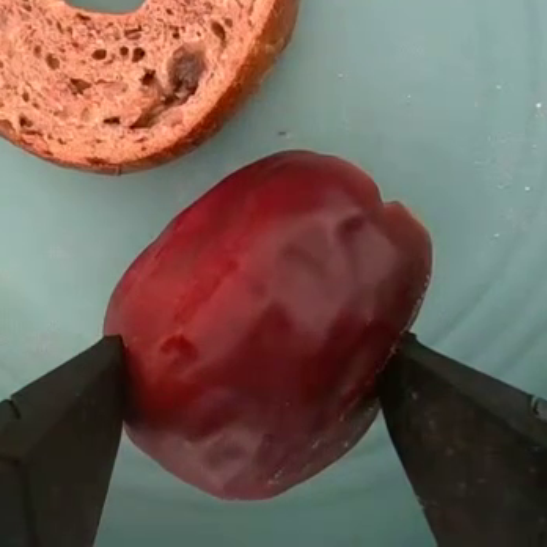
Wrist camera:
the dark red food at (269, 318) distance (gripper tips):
0.020 metres
